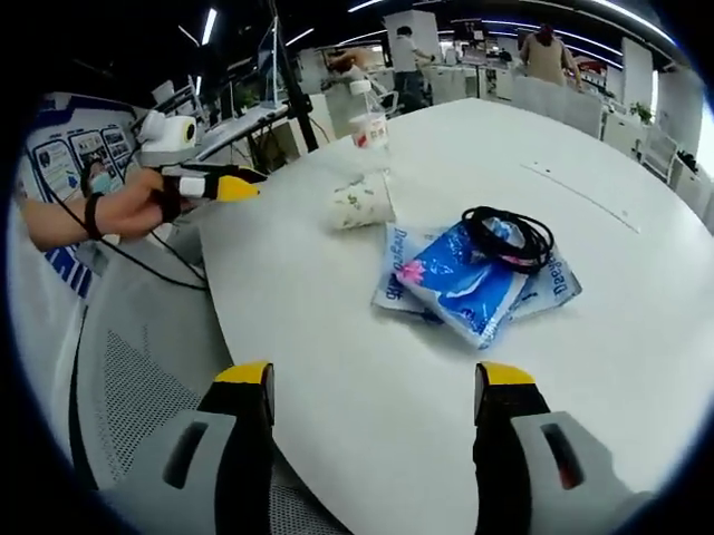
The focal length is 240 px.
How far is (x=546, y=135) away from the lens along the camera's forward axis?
1.576 feet

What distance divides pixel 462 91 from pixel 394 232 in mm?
3814

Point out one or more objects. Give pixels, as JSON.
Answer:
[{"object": "coiled black cable", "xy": [512, 236]}]

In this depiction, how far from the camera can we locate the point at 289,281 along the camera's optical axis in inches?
10.81

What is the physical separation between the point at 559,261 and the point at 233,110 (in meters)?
1.510

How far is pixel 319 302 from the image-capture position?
0.247m

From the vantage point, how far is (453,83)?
2.650 meters

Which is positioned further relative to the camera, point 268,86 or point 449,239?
point 268,86

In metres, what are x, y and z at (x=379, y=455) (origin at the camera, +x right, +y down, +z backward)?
(0.008, 0.152, -0.137)

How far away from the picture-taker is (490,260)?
20.9cm

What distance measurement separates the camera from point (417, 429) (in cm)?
14.8

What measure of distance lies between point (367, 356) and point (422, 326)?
5.7 centimetres

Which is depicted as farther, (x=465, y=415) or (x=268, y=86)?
(x=268, y=86)

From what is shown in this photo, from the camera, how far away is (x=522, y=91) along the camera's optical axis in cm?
69.2

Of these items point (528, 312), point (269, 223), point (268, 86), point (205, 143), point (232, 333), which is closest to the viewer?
point (528, 312)

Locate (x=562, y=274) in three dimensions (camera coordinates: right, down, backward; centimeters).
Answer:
(19.9, 1.4, -18.1)

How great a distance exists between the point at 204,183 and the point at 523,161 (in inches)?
21.56

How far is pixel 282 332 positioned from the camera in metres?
0.229
